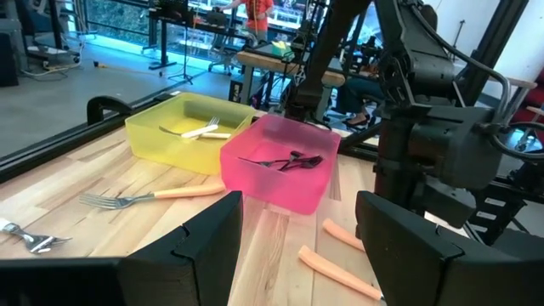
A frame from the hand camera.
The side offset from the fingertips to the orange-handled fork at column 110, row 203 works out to 0.242 meters to the left.
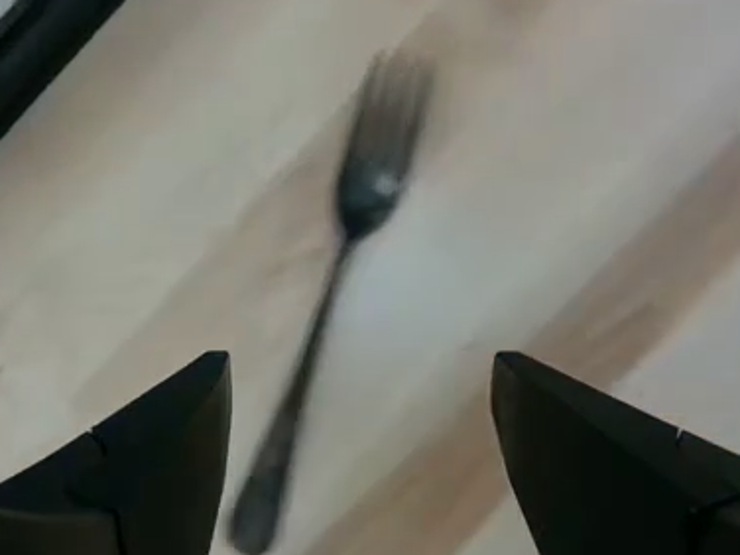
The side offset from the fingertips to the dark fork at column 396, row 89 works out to 0.022 meters to the right.
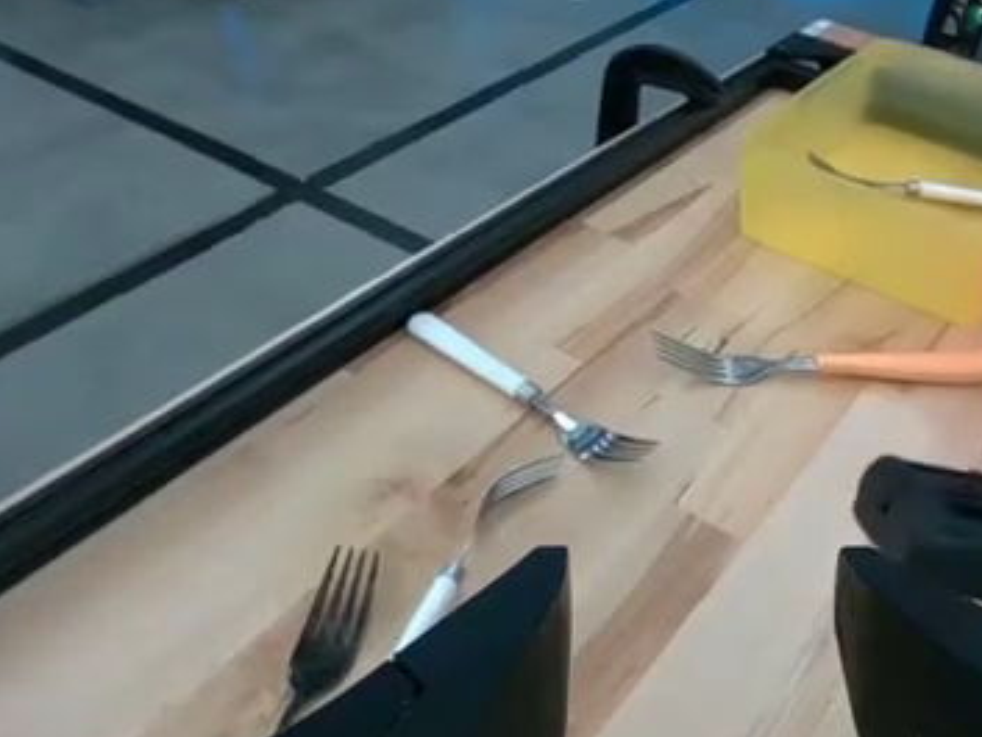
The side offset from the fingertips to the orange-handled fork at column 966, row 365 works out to 0.179 meters to the right.
